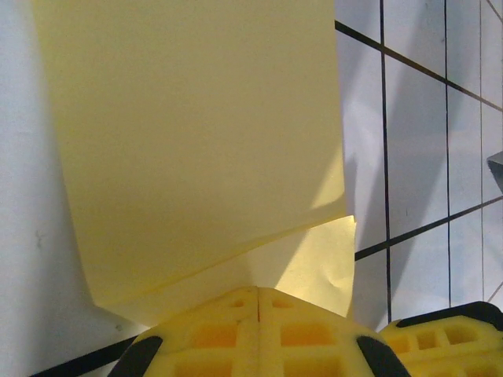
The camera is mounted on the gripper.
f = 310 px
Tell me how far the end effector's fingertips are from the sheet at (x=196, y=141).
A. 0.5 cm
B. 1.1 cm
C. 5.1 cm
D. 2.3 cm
C. 5.1 cm
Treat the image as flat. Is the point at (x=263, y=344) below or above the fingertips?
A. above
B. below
B. below
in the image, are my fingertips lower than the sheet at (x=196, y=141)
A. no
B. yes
B. yes
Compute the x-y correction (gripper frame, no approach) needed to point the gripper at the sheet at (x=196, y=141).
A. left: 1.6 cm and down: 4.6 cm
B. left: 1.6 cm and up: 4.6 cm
B. left: 1.6 cm and up: 4.6 cm
